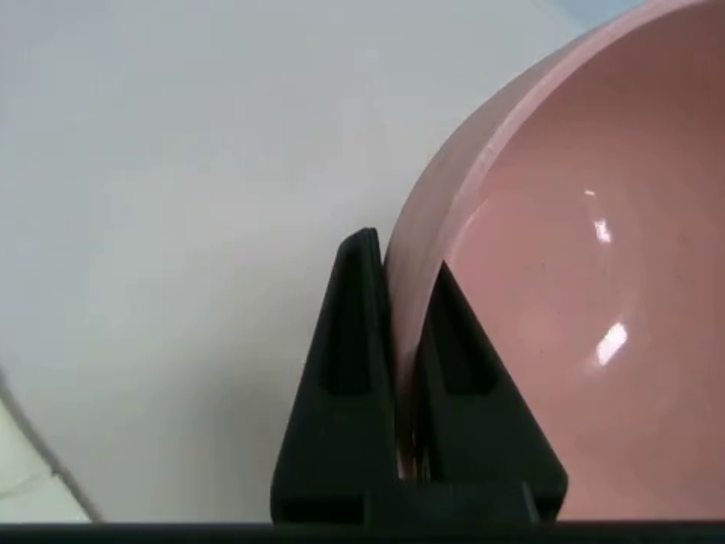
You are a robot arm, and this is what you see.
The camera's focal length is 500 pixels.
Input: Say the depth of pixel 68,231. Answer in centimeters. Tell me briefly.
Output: Pixel 68,231 sits about 28.0 cm away.
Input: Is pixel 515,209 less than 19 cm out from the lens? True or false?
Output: True
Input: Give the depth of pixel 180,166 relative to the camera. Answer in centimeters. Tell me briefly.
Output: Pixel 180,166 sits about 32.7 cm away.
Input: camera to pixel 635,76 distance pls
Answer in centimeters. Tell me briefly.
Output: About 11.7 cm.
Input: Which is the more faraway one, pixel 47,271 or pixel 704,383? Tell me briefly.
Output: Pixel 47,271, by depth.
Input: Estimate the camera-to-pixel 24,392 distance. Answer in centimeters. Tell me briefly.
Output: The depth is 23.0 cm.
